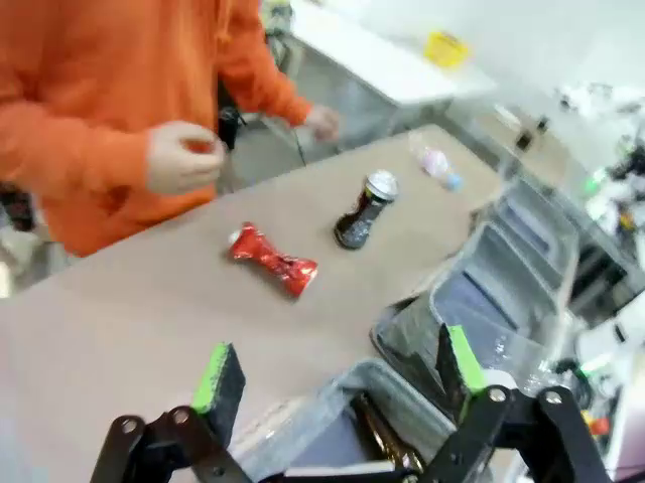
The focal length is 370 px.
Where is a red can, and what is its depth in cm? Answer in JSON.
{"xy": [272, 262], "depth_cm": 46.8}
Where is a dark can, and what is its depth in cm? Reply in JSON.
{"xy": [365, 208], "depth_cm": 52.4}
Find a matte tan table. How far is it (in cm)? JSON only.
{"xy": [131, 302], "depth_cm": 40.1}
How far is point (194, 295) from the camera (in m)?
0.439
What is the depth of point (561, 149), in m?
2.090
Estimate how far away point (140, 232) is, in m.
0.468
